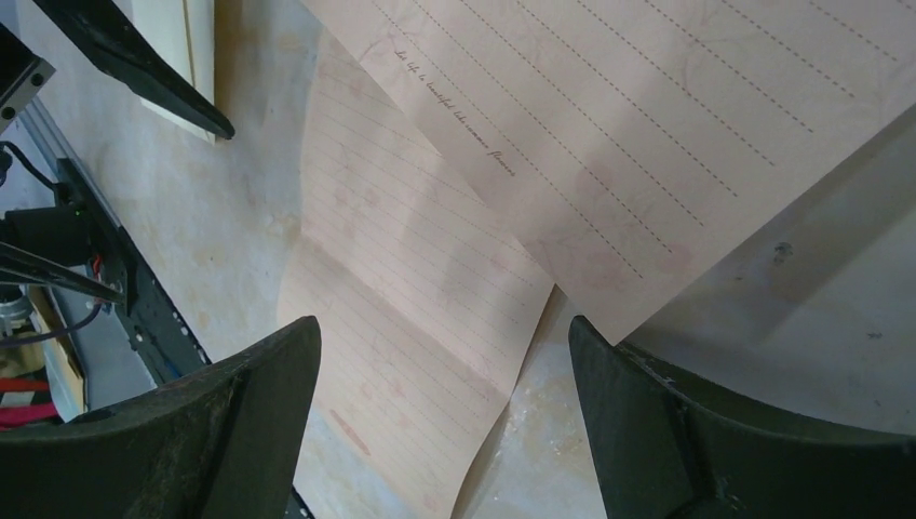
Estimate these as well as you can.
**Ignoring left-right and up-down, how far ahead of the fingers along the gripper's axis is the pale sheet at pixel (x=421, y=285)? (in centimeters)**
3.9 centimeters

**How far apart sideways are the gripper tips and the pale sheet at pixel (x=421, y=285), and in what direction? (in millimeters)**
11 millimeters to the left

